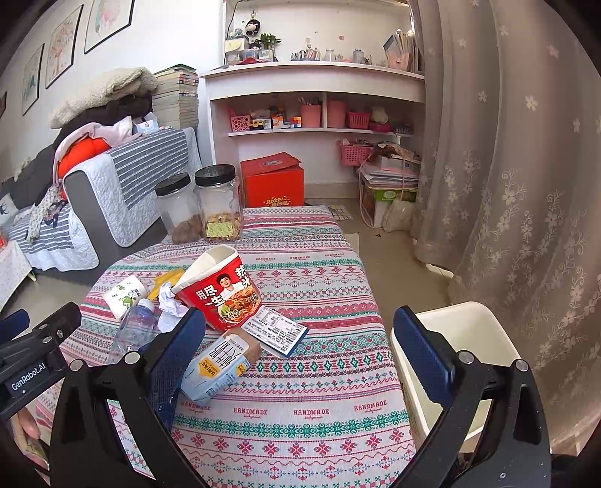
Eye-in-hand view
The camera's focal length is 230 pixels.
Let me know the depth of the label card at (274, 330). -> 308 millimetres
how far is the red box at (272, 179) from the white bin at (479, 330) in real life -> 900 millimetres
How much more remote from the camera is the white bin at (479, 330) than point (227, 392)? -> 85 millimetres
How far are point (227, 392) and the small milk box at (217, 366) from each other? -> 39 millimetres
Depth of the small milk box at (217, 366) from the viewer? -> 242 millimetres
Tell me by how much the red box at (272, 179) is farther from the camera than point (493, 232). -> 529 millimetres
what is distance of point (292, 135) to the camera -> 1210 millimetres
